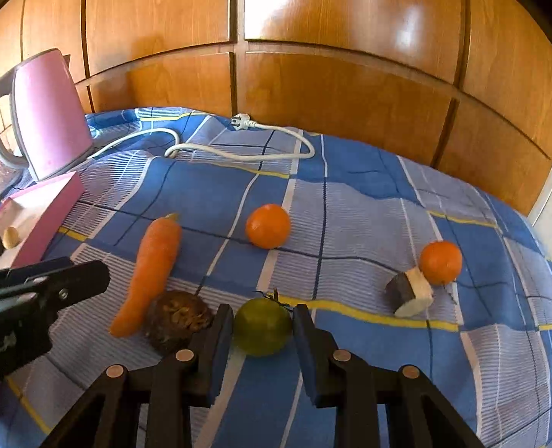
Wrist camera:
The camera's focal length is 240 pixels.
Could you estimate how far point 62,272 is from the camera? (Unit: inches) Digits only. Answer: 3
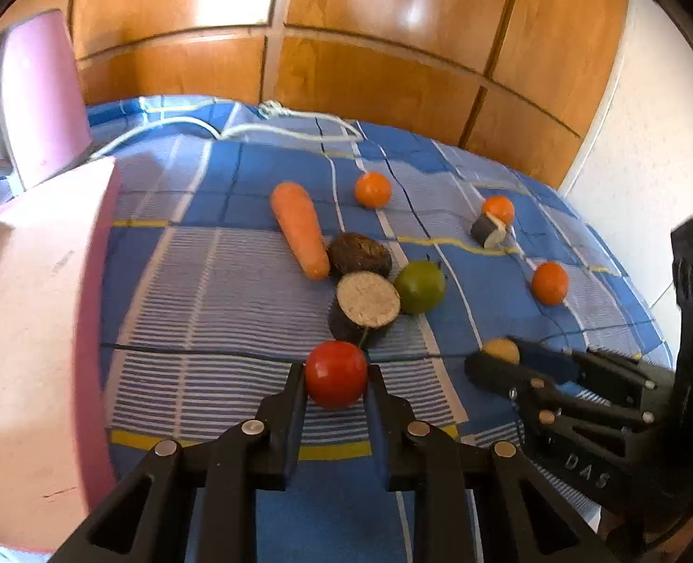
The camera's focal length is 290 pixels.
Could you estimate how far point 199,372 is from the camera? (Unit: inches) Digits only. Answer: 5
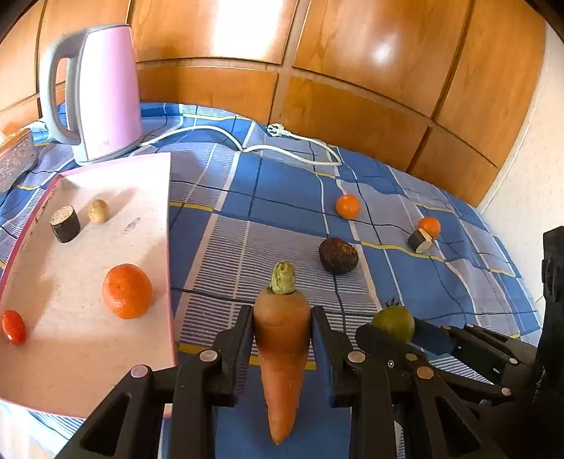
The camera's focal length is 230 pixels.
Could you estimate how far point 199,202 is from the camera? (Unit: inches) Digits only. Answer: 10
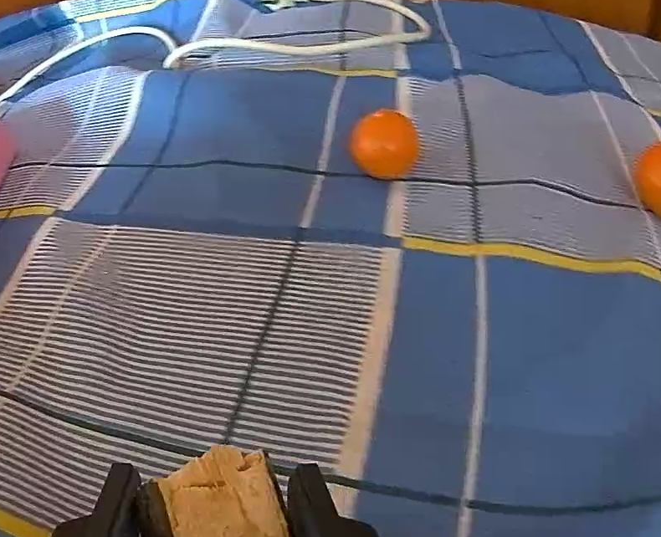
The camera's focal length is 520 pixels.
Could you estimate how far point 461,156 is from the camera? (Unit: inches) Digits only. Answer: 10
